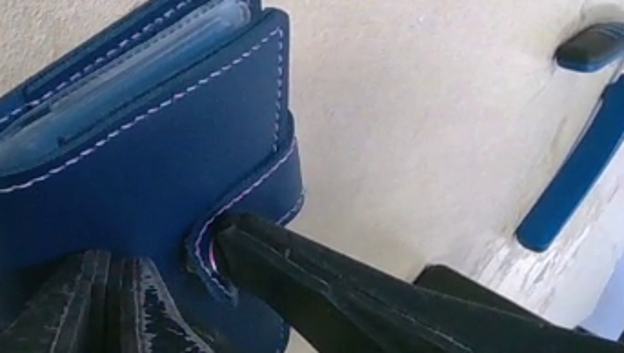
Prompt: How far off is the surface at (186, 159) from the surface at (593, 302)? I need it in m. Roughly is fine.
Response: About 0.72 metres

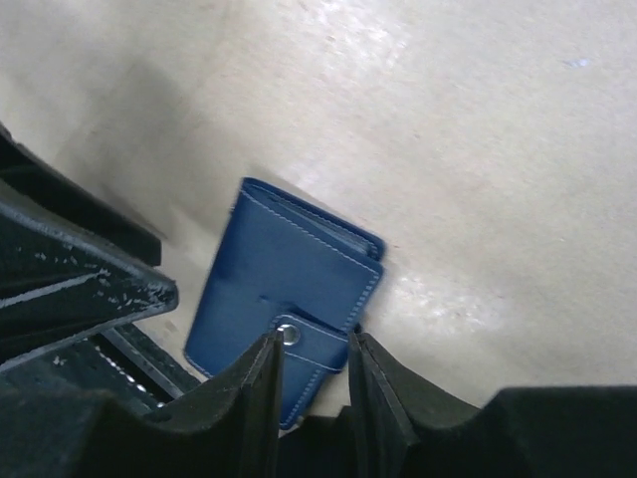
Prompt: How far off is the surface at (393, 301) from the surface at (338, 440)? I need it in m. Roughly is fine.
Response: About 0.07 metres

